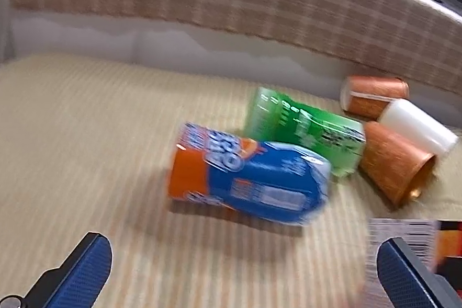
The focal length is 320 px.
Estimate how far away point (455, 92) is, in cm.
48.7
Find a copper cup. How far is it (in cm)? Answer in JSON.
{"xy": [397, 162], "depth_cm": 30.0}
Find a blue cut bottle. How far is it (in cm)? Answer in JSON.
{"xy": [245, 178], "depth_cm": 24.0}
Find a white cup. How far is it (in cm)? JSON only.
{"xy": [418, 125], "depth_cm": 35.0}
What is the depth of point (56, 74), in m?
0.376
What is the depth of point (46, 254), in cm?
20.0
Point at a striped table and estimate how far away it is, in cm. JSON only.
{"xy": [31, 183], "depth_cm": 24.3}
